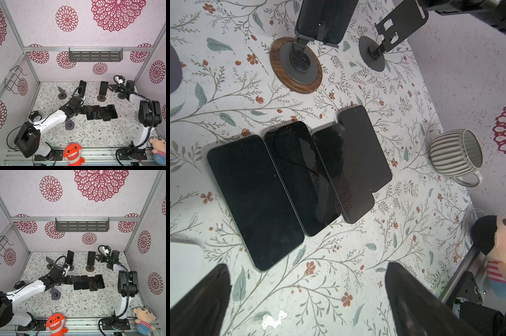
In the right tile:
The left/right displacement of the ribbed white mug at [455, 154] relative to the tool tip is 32 centimeters to the right.
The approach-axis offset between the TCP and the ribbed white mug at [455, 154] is 30 centimeters.
